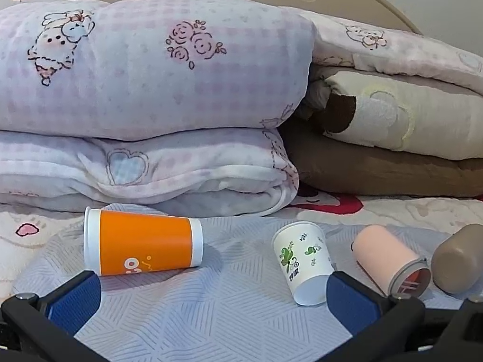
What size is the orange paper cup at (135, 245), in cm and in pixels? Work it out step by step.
Physical span ≈ 13.8 cm
Edge pixels: (83, 240), (202, 252)
Apparent span = √((202 − 83)² + (252 − 240)²) = 120 px
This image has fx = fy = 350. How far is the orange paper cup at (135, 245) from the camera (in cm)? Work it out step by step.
Distance = focal length × physical span / apparent span = 350 × 13.8 / 120 = 40.2 cm
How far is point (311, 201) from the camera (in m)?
0.678
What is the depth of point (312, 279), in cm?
35.8
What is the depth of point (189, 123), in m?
0.537
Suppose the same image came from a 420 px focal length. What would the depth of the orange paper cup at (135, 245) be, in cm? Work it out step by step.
Distance = focal length × physical span / apparent span = 420 × 13.8 / 120 = 48.3 cm
